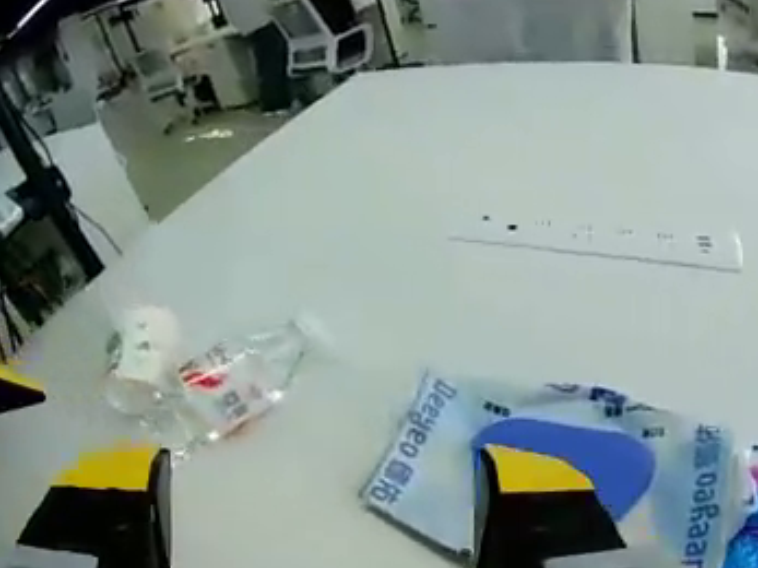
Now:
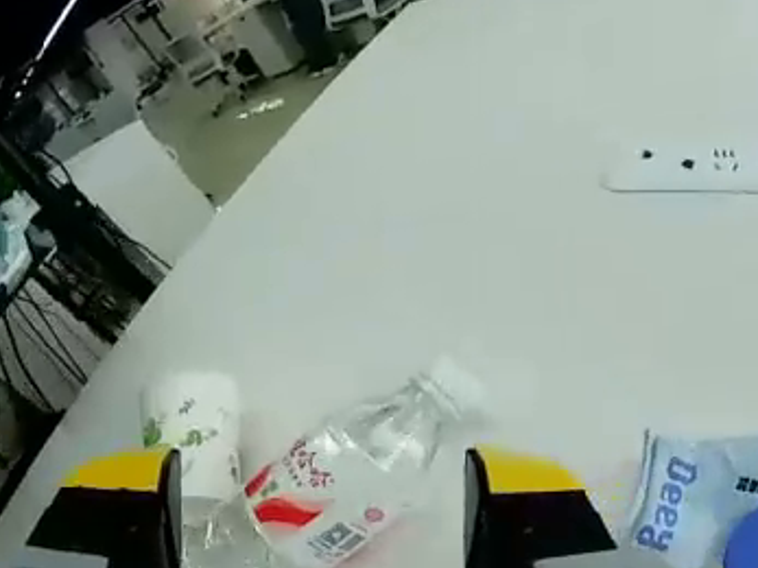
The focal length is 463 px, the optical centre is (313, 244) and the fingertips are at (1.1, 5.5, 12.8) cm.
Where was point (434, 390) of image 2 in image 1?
[303, 329]
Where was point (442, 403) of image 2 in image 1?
[307, 339]
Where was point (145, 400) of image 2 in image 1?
[112, 320]
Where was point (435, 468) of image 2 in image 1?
[296, 383]
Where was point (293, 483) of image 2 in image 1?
[209, 364]
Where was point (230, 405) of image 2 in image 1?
[170, 330]
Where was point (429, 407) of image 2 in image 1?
[297, 335]
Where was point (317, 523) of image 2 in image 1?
[220, 388]
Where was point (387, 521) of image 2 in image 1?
[262, 406]
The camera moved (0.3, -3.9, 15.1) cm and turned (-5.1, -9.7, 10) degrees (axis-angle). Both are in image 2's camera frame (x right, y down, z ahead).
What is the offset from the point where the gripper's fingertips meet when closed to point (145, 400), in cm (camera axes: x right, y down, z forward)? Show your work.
In image 1: (112, 320)
Lens distortion: noticeable, but triangulation still works here
With the camera's turn undone = (112, 320) rotated by (5.1, 9.7, -10) degrees = (213, 300)
Parallax in y = 300 - 400 = -100 px
Pixels from centre = 300 - 244 = 56 px
Depth = (focal length * move down - pixels from centre * move ahead) / parallax = (463 * (-3.9) - 56 * 15.1) / (-100) = (-1805.7 - 845.6) / (-100) = -2651.3 / (-100) = 26.5 cm
Right of the camera: about -10.6 cm
Down from the camera: about 9.9 cm
Offset = (right, down, depth) - fingertips = (-10.6, 9.9, 26.5) - (1.1, 5.5, 12.8) = (-11.7, 4.4, 13.7) cm
Is that point where the fingertips would close? no
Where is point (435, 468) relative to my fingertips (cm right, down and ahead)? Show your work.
In image 1: (296, 383)
Lens distortion: too large to triangulate
Estimated depth: about 20.6 cm
Right of the camera: about 6.1 cm
Down from the camera: about 11.2 cm
Offset = (right, down, depth) - fingertips = (6.1, 11.2, 20.6) - (1.1, 5.5, 12.8) = (5.0, 5.7, 7.8) cm
Is that point where the fingertips would close? no
